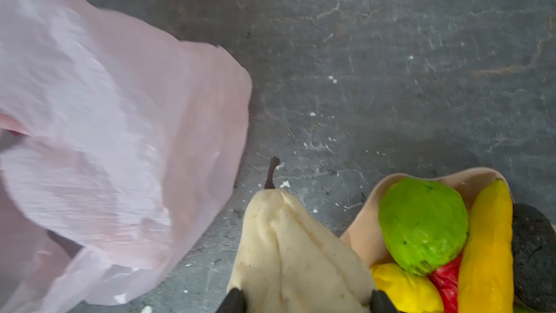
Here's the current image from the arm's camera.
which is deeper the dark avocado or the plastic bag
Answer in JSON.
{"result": "dark avocado"}

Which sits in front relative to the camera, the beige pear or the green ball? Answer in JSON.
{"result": "beige pear"}

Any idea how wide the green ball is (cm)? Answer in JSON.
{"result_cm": 7.1}

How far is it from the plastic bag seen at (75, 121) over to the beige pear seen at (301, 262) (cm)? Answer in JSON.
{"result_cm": 13.5}

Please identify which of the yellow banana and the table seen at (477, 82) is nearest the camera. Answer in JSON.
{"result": "yellow banana"}

